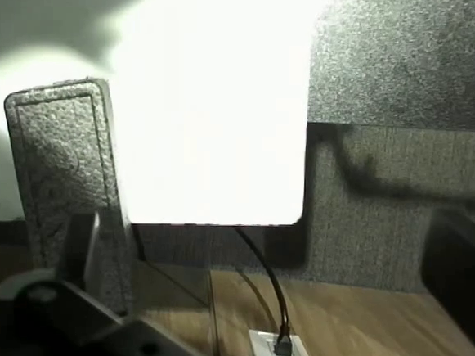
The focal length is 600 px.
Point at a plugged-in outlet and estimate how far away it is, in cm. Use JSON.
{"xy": [261, 339], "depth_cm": 96.9}
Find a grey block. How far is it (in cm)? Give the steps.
Pixel: (57, 115)
Edges: (24, 207), (117, 193)
Size in pixels = sqrt((117 - 24)^2 + (207 - 193)^2) = 94 px
True size: about 5.0 cm
Distance from the camera = focal length * true size / size in pixels = 600 * 5.0 / 94 = 31.9 cm
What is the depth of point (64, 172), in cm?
30.4
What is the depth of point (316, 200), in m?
1.310
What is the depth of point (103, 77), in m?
0.318
